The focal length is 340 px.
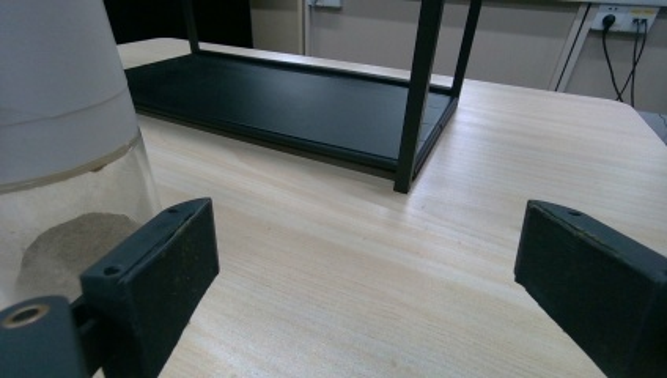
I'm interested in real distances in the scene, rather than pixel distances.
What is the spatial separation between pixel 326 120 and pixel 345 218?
0.13 m

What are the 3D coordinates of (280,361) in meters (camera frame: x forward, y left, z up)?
(0.135, 0.020, -0.068)

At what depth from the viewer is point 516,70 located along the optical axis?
126.2 cm

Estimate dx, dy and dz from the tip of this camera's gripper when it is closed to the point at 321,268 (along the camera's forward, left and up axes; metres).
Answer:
(0.066, 0.014, -0.032)

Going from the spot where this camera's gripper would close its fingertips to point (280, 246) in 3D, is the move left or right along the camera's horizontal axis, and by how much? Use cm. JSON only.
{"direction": "left", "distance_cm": 3.8}

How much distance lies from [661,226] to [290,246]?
0.852 feet

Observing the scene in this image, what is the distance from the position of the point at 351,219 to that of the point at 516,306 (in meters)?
0.10

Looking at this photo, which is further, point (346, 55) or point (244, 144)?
point (346, 55)

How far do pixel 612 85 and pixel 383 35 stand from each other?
84.3 cm

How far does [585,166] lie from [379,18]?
4.222 feet

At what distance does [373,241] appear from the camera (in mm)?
199

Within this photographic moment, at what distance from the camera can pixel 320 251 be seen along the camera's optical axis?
0.19 metres

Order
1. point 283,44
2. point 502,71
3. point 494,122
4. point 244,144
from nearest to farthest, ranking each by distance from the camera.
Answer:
1. point 244,144
2. point 494,122
3. point 502,71
4. point 283,44

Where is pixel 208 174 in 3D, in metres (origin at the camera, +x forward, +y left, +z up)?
(0.253, 0.092, 0.012)

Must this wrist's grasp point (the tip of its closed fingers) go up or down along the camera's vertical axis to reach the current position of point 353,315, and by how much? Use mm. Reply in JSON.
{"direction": "down", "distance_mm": 48}

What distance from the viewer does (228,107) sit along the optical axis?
339mm

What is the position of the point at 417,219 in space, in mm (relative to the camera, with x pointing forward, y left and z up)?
(219, -55, -18)

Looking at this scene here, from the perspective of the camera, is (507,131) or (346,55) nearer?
(507,131)

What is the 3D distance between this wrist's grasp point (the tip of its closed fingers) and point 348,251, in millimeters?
82

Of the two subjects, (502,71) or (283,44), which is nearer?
(502,71)

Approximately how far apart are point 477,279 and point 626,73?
1.38 metres

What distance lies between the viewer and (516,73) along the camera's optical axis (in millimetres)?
1268

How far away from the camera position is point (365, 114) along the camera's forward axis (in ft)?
1.10

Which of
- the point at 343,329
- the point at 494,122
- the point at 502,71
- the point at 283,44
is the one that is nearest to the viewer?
the point at 343,329

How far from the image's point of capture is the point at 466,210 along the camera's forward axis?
0.759 ft

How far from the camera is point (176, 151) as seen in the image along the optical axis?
0.28 m

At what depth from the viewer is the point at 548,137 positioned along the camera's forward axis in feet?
1.17
